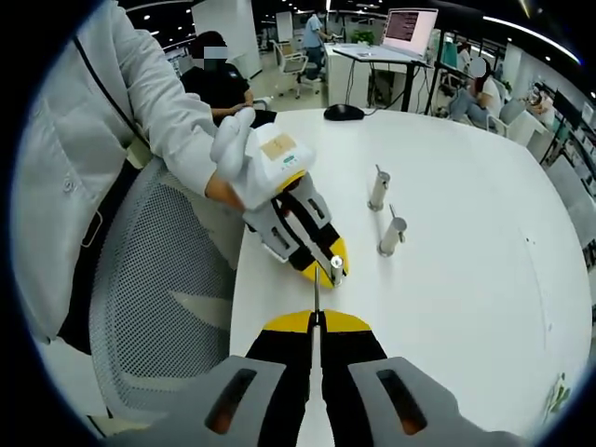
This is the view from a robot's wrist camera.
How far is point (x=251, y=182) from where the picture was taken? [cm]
Close to 14.0 centimeters.
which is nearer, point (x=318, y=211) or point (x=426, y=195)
That would be point (x=318, y=211).
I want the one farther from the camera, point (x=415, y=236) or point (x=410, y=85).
Point (x=410, y=85), I'd say.
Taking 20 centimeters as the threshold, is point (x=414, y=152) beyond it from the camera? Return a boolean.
True
